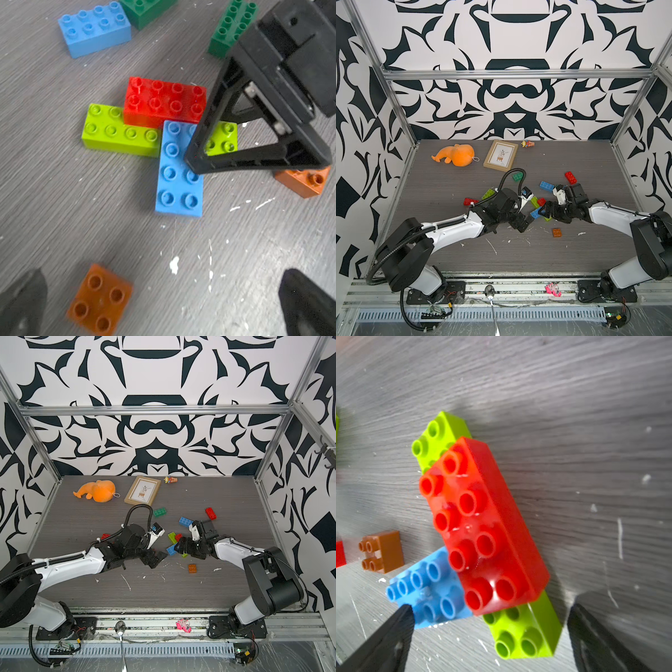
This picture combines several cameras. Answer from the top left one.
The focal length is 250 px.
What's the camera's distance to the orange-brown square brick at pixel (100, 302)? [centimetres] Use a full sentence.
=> Looking through the camera, the orange-brown square brick at pixel (100, 302) is about 15.6 centimetres away.
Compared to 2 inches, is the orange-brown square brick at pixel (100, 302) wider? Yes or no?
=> No.
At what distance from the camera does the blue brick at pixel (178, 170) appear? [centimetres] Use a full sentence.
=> The distance from the camera to the blue brick at pixel (178, 170) is 17.3 centimetres.
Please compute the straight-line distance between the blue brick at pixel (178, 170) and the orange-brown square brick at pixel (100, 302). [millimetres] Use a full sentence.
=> distance from the blue brick at pixel (178, 170) to the orange-brown square brick at pixel (100, 302) is roughly 94 millimetres
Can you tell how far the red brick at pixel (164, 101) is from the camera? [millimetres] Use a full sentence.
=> The depth of the red brick at pixel (164, 101) is 191 millimetres.
